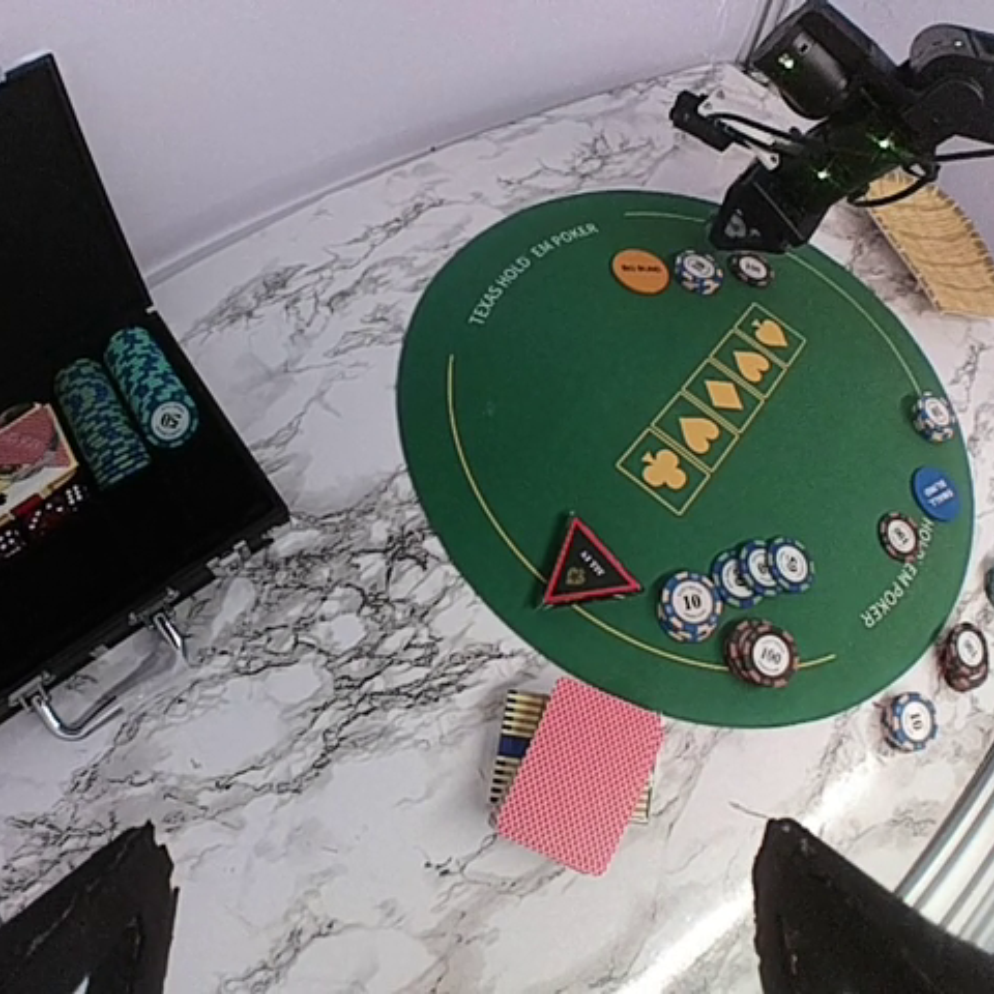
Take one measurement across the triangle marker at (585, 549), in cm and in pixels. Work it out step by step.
Real size ≈ 5.0 cm
Edges: (581, 521), (592, 599)
Apparent size = sqrt((592 - 581)^2 + (599 - 521)^2) = 79 px
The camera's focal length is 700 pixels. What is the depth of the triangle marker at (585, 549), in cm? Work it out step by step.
Depth = focal length * real size / apparent size = 700 * 5.0 / 79 = 44.3 cm
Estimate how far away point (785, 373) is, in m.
0.514
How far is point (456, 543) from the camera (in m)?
0.438
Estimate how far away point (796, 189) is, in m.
0.436
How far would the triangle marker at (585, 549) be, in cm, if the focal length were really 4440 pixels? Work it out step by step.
Depth = focal length * real size / apparent size = 4440 * 5.0 / 79 = 281.0 cm
